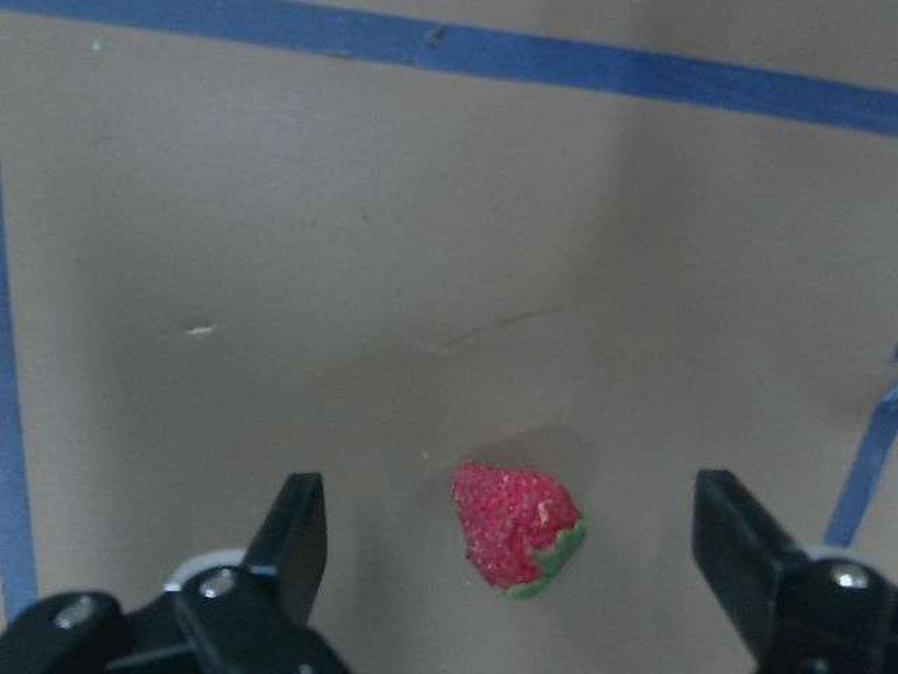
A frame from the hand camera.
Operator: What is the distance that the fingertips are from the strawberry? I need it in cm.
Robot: 0.7 cm
